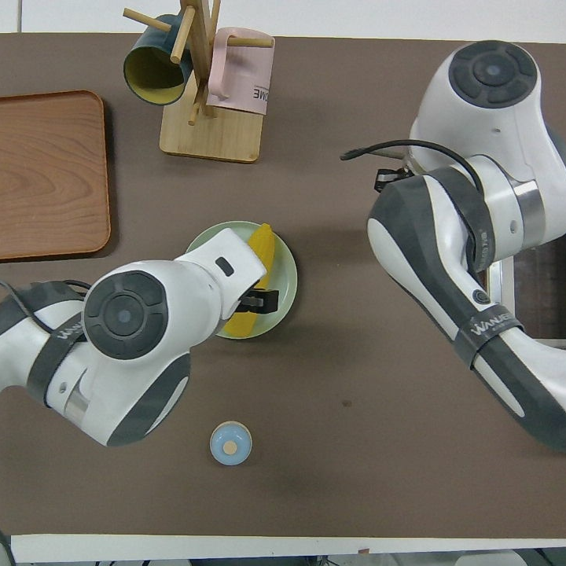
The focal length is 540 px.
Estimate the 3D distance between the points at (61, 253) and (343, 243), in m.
0.446
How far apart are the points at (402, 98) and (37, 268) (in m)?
0.651
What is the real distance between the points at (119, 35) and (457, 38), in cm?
55.5
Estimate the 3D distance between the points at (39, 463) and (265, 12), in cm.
80.4
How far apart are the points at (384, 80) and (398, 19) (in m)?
0.107
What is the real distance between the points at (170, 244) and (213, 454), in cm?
33.1
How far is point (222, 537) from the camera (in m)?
0.817
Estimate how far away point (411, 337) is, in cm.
84.5
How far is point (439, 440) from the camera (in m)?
0.837
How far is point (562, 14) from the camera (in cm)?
89.3
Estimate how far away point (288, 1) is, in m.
0.892
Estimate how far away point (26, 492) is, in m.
0.816
